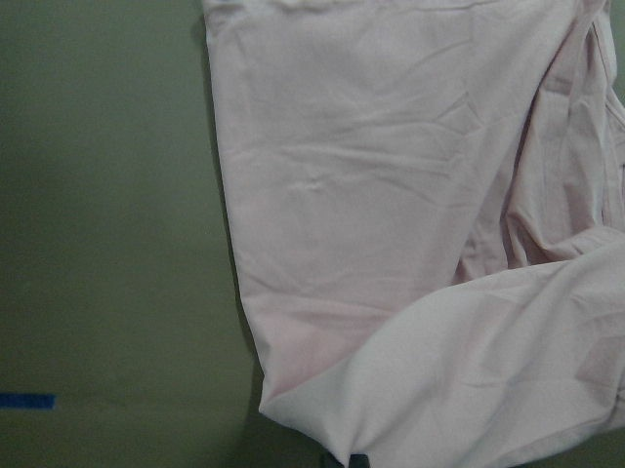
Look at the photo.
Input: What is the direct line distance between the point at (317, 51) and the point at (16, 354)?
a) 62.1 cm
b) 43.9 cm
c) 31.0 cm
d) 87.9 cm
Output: c) 31.0 cm
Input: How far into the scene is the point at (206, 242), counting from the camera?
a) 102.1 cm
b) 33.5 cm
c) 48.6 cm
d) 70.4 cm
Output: b) 33.5 cm
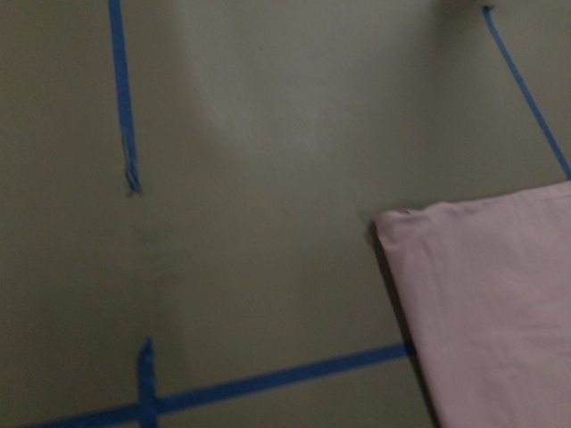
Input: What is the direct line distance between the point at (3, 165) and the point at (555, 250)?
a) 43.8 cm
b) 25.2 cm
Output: a) 43.8 cm
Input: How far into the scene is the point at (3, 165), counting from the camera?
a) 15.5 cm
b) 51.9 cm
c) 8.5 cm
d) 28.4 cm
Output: d) 28.4 cm
